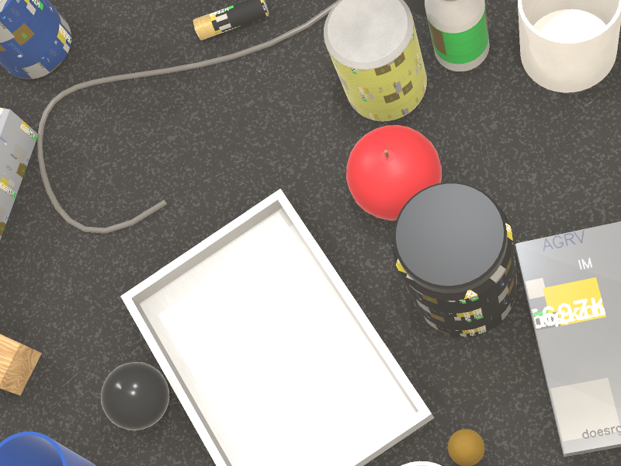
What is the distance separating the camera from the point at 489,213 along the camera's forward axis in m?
0.741

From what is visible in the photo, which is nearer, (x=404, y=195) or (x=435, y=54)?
(x=404, y=195)

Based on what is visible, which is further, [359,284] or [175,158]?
[175,158]

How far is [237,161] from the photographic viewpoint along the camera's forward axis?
3.137 feet

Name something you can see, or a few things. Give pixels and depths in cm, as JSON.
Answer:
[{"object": "ball", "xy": [134, 396], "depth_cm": 84.8}]

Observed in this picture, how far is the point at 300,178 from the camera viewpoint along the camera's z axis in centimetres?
93.8

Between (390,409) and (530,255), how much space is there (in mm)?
169

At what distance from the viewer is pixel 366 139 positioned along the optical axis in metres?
0.865

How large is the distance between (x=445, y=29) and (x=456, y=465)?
0.356 m

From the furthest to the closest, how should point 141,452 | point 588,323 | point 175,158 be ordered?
point 175,158 → point 141,452 → point 588,323

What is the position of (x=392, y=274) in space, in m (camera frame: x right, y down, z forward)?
(0.070, 0.035, 0.891)

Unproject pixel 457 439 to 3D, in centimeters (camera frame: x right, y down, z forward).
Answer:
(11.4, 16.0, 81.0)

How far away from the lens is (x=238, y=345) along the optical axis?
2.944 ft

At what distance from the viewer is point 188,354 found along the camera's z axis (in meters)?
0.904

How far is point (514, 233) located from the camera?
0.880m

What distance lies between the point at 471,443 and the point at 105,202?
1.328 feet

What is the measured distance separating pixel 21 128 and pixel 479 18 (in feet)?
1.426

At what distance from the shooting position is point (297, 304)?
0.898 metres
